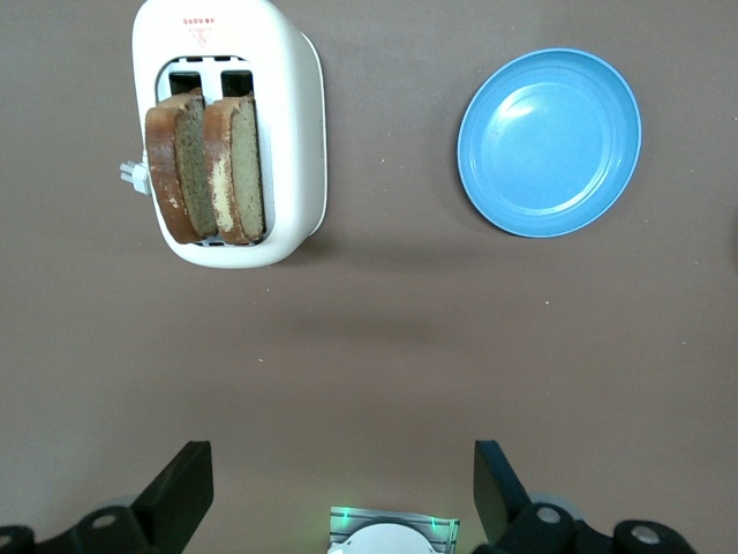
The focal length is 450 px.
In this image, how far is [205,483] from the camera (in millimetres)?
145

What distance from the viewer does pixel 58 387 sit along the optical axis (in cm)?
62.3

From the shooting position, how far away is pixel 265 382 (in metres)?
0.610

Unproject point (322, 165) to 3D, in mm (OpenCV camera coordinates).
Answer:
(-54, -125, 480)

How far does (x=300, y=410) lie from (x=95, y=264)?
328 millimetres

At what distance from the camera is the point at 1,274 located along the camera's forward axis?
0.574 metres

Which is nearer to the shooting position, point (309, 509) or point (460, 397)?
point (460, 397)

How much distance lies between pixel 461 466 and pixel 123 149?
609 mm

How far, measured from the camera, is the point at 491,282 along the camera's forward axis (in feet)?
1.829

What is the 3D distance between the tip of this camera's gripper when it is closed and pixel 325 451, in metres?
0.514

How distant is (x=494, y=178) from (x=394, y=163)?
0.378ft

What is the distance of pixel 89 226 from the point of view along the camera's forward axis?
1.809ft

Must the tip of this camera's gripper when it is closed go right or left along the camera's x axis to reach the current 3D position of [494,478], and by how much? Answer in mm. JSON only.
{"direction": "right", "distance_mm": 44}

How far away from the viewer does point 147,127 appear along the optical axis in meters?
0.294

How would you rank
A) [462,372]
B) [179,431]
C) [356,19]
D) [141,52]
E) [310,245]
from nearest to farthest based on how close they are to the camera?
[141,52], [356,19], [310,245], [462,372], [179,431]

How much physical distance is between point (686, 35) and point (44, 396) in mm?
917

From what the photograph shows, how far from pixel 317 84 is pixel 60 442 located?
0.627 meters

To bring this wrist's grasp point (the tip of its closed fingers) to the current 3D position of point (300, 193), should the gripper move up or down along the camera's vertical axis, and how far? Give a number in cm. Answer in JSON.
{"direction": "up", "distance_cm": 13.8}

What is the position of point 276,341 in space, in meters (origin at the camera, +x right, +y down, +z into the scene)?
(-0.128, 0.078, 0.591)

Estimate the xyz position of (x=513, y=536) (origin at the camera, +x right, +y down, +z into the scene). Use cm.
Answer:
(3.1, 5.5, 9.7)

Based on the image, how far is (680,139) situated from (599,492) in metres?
0.493

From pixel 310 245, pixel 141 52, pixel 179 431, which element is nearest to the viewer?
pixel 141 52

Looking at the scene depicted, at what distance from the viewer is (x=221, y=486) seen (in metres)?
0.667

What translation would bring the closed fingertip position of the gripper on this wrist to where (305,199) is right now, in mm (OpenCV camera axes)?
(-50, -136, 232)

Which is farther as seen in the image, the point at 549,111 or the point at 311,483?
the point at 311,483

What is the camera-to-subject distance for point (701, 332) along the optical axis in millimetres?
570

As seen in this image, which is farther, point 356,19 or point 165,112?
point 356,19
